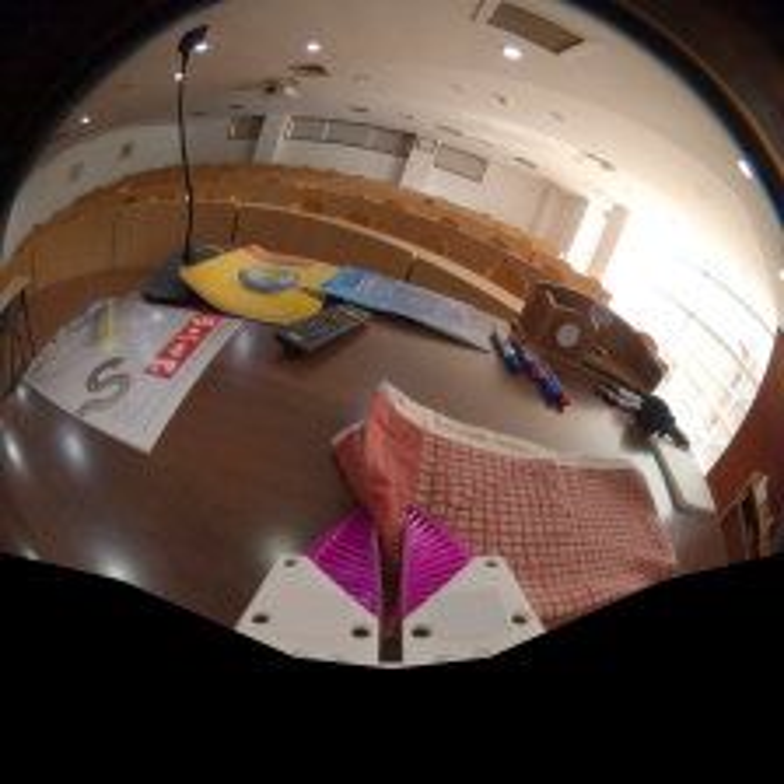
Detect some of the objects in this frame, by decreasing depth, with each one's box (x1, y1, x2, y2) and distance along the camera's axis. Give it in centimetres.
- blue book: [322, 266, 490, 350], 51.4 cm
- marker pen: [508, 332, 542, 378], 46.4 cm
- yellow book: [178, 245, 340, 326], 41.2 cm
- marker pen: [539, 374, 567, 406], 40.8 cm
- marker pen: [532, 350, 570, 406], 40.2 cm
- black microphone: [140, 24, 220, 304], 32.0 cm
- black remote control: [273, 304, 371, 357], 30.5 cm

